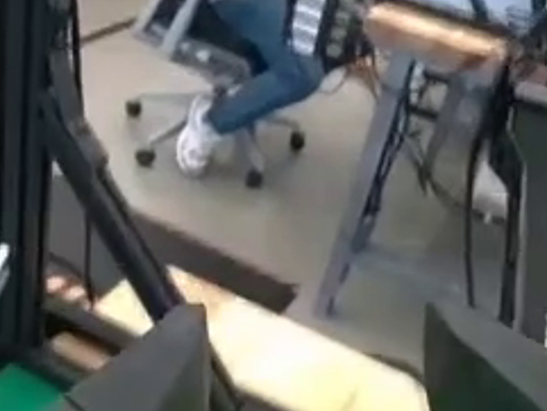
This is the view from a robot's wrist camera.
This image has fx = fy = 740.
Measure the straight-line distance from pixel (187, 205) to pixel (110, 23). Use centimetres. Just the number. 164.7
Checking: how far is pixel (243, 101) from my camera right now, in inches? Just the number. 91.2
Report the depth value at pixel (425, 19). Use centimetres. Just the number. 174.4
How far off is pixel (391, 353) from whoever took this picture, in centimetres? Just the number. 195.1
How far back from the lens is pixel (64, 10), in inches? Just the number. 17.5
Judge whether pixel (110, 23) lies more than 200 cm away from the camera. Yes
